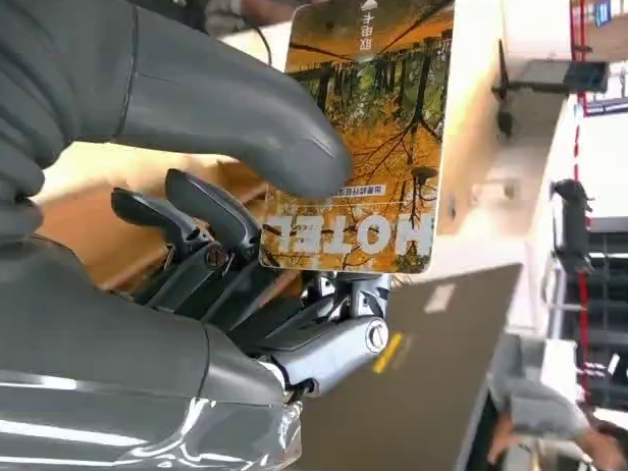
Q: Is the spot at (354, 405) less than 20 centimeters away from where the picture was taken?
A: no
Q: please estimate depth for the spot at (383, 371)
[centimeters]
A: Approximately 51.0 centimeters.
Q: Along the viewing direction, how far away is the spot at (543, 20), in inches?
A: Approximately 66.7 inches.
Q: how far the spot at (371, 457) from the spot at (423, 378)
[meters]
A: Just about 0.105 meters.
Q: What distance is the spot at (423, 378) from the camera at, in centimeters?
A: Its depth is about 46.6 centimeters.
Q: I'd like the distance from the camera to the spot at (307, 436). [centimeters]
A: Around 46.6 centimeters.
